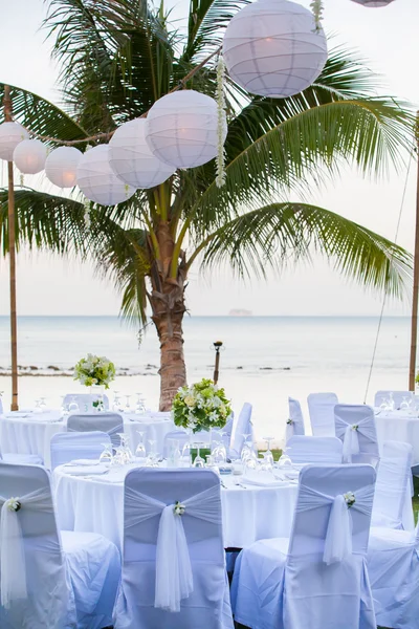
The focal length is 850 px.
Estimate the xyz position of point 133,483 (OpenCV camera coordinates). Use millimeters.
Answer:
(-326, 727, 3631)

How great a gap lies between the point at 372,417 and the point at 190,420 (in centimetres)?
272

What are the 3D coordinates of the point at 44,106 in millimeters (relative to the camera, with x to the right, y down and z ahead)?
(-1704, -2147, 8727)

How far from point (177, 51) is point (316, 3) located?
5383 mm

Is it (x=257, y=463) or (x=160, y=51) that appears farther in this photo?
(x=160, y=51)

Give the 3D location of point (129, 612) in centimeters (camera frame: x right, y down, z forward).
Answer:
(-35, 130, 368)

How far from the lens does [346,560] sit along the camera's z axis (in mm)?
3865

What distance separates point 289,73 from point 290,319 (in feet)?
143

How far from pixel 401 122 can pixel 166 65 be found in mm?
2475

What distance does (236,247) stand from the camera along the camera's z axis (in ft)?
28.3

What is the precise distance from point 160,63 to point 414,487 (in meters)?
4.53

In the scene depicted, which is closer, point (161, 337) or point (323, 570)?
point (323, 570)

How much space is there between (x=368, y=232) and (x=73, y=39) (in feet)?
11.1

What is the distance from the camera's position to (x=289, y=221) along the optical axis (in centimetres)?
845

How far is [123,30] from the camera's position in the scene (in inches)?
295

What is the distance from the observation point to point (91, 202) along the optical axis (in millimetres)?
8656

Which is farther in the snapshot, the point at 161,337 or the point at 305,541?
the point at 161,337

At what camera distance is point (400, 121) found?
21.2 feet

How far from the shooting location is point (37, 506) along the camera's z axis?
12.2ft

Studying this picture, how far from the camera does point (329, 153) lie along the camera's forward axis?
7.20 meters

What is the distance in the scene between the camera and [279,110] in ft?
27.7

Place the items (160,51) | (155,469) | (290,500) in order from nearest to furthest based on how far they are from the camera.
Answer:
(155,469) < (290,500) < (160,51)

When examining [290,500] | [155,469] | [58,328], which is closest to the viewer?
[155,469]
